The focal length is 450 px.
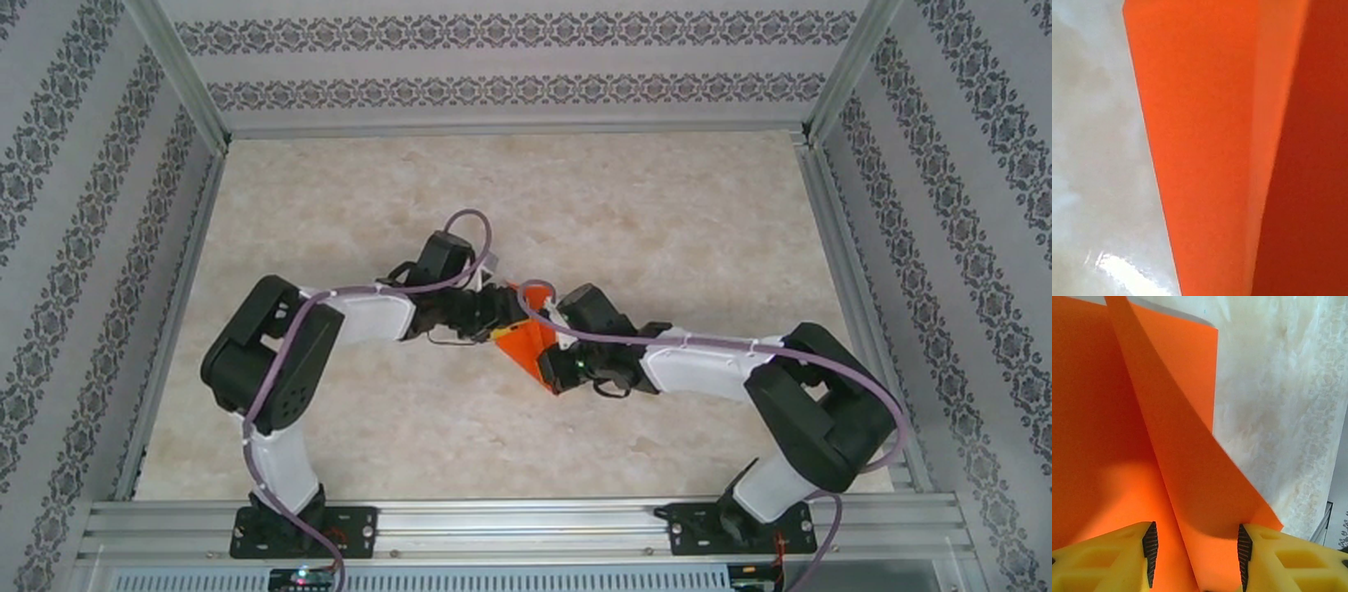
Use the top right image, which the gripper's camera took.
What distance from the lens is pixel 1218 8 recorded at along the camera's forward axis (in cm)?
11.6

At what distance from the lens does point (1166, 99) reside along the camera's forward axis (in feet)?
0.400

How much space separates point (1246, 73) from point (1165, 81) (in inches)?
0.90

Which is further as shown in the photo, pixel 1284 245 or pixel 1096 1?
pixel 1096 1

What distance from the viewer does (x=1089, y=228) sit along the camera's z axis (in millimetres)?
129

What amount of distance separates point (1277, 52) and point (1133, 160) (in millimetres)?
49

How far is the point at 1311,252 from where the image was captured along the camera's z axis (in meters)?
0.100

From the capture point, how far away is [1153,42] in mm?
124

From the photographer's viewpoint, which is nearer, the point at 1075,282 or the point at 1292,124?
the point at 1292,124

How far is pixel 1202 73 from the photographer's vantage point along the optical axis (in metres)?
0.118

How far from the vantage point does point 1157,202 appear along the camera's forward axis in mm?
121

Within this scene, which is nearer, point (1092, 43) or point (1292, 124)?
point (1292, 124)

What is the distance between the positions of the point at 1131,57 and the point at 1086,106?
0.020m

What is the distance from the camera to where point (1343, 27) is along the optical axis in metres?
0.097

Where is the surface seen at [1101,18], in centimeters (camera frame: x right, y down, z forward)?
(-2.8, -3.7, 13.4)

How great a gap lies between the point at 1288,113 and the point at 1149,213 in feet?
0.153

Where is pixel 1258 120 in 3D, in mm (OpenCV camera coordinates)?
(15, -7, 110)

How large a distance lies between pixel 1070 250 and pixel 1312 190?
0.238 ft

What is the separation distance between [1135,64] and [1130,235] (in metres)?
0.047

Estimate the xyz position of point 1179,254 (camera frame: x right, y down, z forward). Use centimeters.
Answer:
(-0.5, 2.8, 11.7)

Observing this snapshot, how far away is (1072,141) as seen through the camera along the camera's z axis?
0.441 ft
